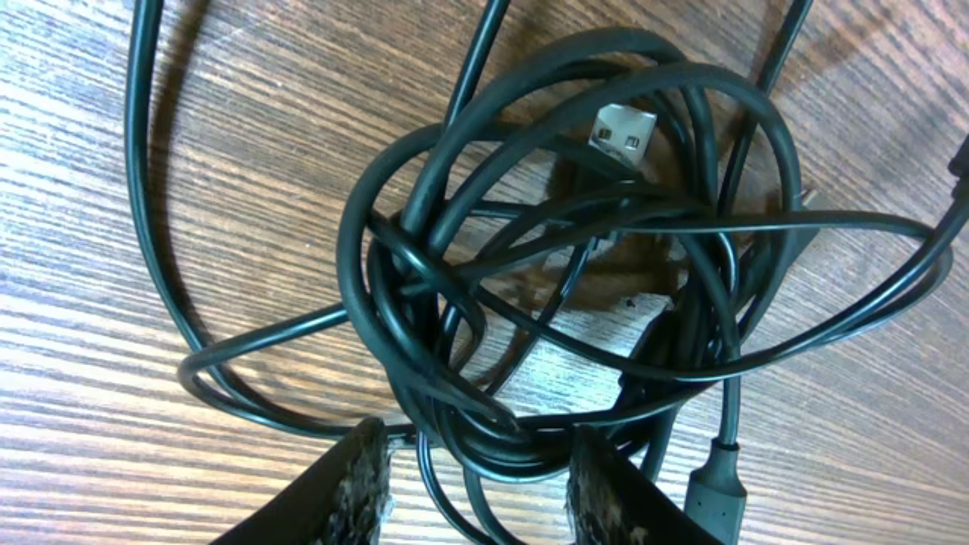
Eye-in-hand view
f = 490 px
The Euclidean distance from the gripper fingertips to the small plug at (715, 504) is 3 in.
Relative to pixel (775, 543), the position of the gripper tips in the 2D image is higher.
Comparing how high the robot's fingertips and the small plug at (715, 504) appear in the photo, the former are higher.
